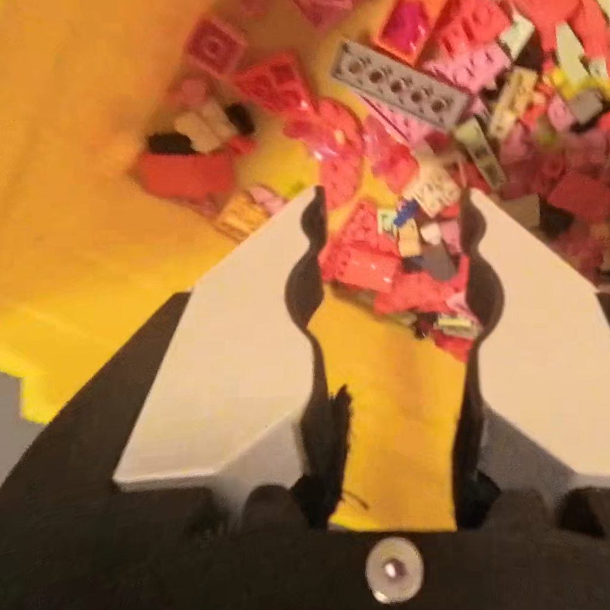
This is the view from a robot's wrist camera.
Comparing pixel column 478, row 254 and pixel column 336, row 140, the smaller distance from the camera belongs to pixel column 478, row 254.
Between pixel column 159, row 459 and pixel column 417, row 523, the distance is 13.8cm.
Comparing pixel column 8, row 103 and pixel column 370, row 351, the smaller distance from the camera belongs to pixel column 8, row 103.
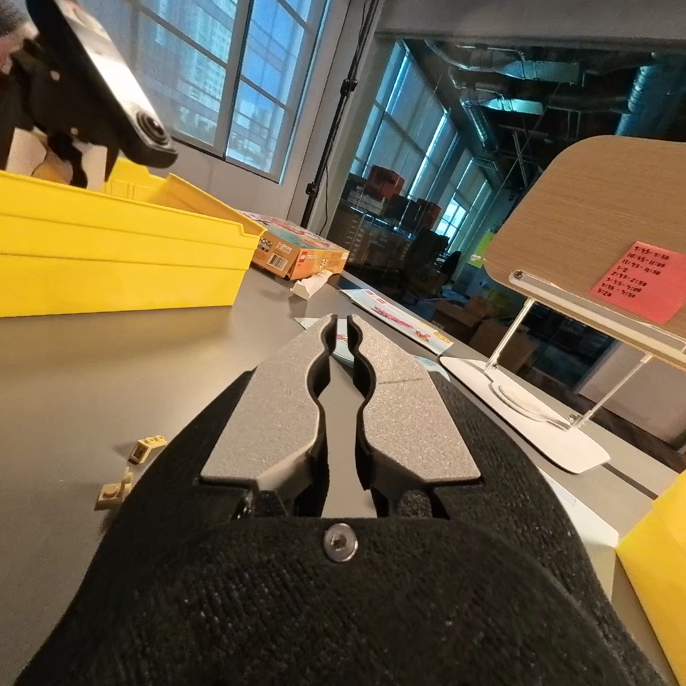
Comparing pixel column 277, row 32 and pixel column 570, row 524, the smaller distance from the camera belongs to pixel column 570, row 524.
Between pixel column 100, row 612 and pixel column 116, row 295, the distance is 27.2cm.
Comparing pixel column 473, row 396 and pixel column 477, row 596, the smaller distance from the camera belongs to pixel column 477, row 596.
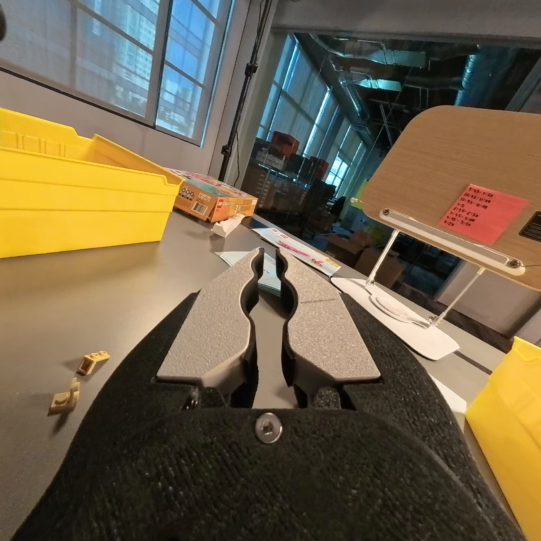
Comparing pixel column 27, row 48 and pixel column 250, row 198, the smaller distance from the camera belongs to pixel column 250, row 198.
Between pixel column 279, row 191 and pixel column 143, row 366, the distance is 459.2cm.
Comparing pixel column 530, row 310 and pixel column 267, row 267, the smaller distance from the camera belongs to pixel column 267, row 267.
